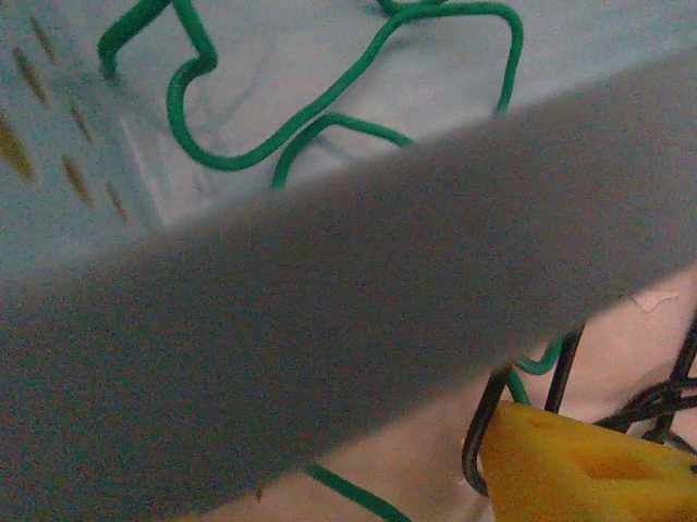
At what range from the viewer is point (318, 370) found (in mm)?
85

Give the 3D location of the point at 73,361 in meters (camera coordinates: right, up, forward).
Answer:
(-0.043, -0.016, 0.068)

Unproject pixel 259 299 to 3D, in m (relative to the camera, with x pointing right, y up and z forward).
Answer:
(-0.015, -0.007, 0.081)

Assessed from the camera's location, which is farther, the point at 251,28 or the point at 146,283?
the point at 251,28

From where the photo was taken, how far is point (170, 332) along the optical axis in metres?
0.074

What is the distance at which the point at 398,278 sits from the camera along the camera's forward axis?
0.307 ft

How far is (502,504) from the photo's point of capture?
7.9 centimetres

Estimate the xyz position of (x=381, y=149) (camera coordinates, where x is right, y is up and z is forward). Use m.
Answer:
(0.010, 0.028, 0.106)

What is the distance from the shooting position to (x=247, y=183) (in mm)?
97

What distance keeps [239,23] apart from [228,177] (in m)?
0.037

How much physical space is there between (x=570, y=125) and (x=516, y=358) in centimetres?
6.6

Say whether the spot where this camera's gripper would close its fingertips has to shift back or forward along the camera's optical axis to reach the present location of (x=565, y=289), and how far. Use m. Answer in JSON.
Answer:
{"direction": "forward", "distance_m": 0.020}

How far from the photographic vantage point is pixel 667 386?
0.394ft

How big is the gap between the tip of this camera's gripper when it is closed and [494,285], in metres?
0.048

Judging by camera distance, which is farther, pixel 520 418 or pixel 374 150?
pixel 374 150

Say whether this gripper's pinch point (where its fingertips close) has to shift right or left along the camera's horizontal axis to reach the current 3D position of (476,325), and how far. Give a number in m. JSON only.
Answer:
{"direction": "right", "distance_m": 0.031}

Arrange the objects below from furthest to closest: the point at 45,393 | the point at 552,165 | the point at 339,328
the point at 552,165 > the point at 339,328 > the point at 45,393

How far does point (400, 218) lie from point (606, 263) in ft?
0.214

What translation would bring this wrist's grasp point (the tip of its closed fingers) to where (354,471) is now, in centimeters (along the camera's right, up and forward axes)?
(0.2, -1.5, 0.8)

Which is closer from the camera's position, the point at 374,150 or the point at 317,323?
the point at 317,323

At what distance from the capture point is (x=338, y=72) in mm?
104

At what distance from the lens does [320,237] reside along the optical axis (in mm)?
88

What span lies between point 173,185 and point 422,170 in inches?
2.23

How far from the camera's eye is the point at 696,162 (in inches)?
5.02

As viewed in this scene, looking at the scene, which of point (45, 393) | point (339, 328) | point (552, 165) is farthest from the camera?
point (552, 165)

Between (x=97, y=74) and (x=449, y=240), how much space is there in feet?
0.281
